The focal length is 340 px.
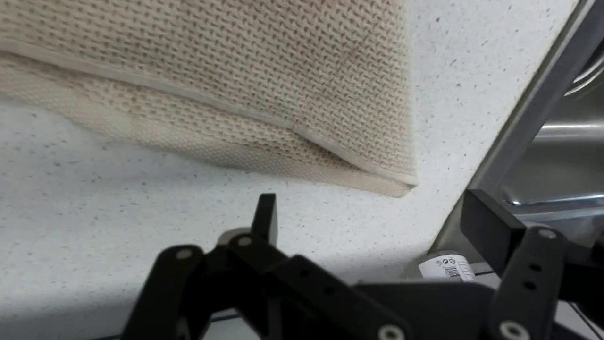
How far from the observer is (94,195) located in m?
0.226

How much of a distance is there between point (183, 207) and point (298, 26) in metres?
0.153

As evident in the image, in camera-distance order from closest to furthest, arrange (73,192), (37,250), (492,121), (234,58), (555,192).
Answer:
(234,58)
(73,192)
(37,250)
(492,121)
(555,192)

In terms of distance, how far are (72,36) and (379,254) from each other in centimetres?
31.9

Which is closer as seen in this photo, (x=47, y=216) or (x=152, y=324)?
(x=152, y=324)

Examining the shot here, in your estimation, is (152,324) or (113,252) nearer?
(152,324)

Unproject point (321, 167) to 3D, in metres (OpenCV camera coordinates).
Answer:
(0.012, 0.001, 0.254)

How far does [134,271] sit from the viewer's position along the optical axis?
284mm

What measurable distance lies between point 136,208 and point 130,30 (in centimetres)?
12.9

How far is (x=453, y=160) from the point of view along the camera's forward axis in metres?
0.300

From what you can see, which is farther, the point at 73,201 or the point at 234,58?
the point at 73,201

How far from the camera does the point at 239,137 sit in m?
0.219

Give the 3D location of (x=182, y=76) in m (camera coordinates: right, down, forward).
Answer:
(-0.065, -0.047, 0.182)

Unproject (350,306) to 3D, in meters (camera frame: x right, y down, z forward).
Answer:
(0.010, 0.032, 0.078)

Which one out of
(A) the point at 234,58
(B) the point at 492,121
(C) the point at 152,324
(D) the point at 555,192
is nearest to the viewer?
(C) the point at 152,324

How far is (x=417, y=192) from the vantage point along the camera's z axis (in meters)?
0.317

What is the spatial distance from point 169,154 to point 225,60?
7.7 cm

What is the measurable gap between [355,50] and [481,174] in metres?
0.205

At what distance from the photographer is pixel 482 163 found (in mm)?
317

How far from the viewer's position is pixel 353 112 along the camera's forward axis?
21.6 cm

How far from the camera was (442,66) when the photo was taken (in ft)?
0.765

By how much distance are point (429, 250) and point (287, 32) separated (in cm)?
30.8

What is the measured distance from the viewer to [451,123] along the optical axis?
0.886ft
